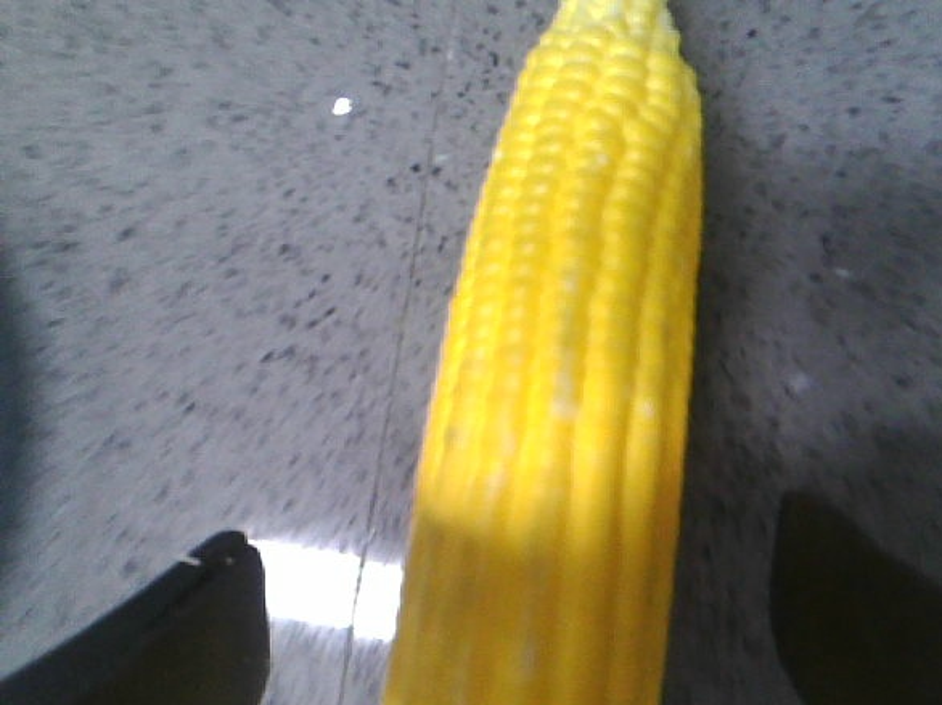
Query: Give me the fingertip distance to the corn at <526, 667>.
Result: 1.5 centimetres.
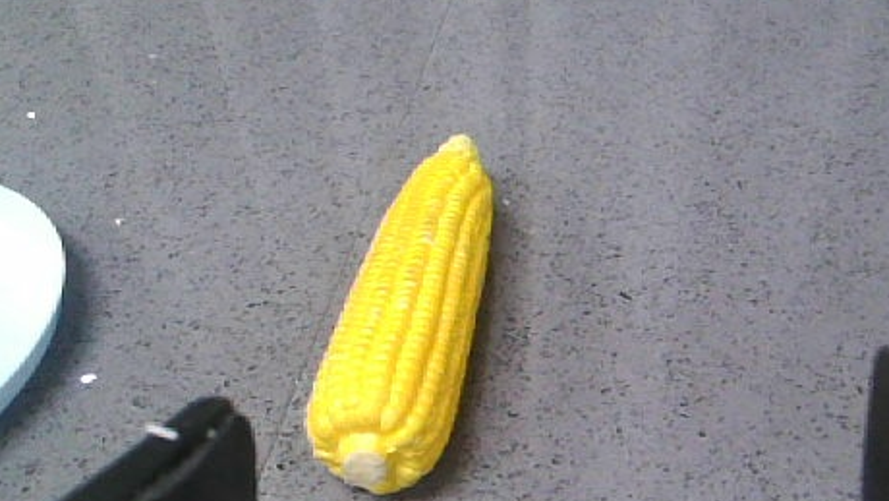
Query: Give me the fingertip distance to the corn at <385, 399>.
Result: 19.9 centimetres.
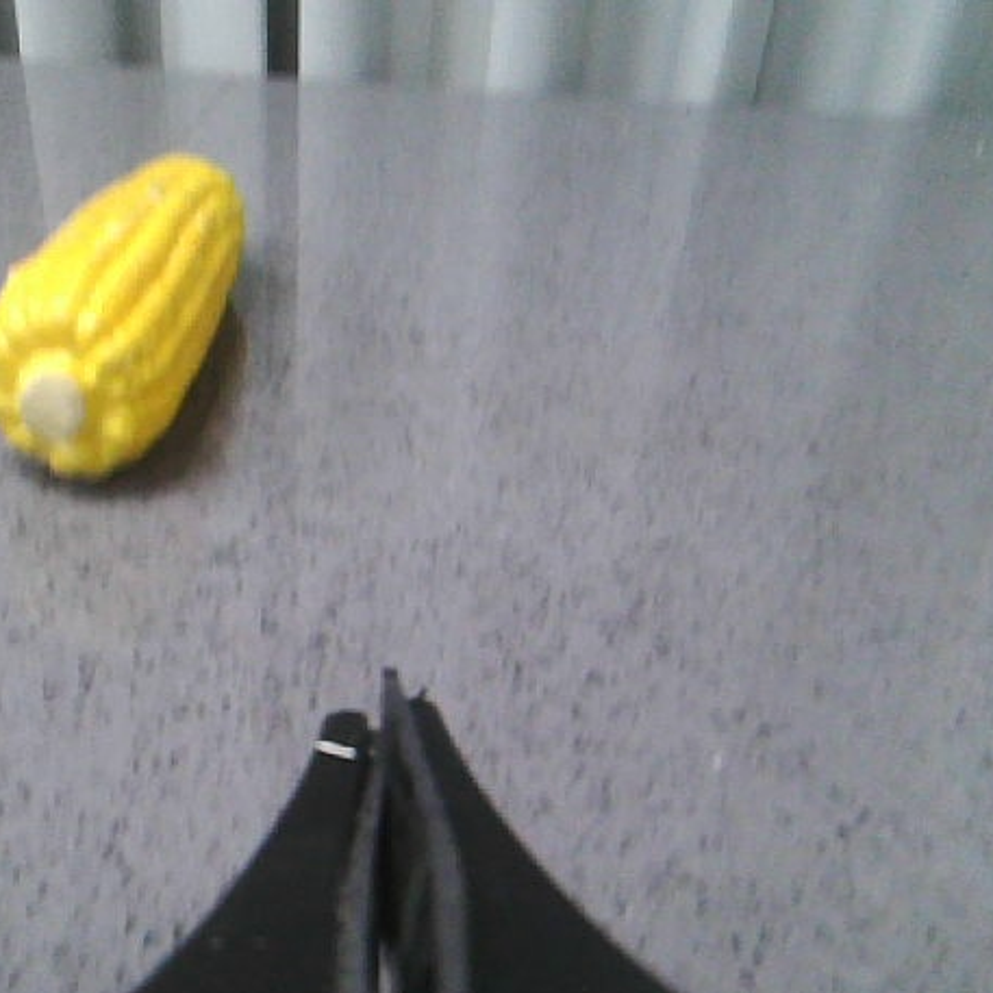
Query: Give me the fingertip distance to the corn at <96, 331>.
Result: 15.7 centimetres.
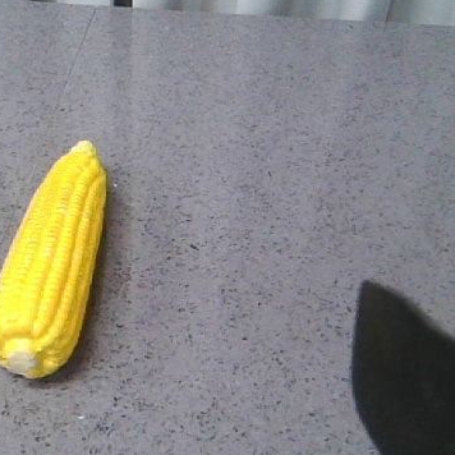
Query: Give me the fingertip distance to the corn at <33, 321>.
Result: 19.7 centimetres.
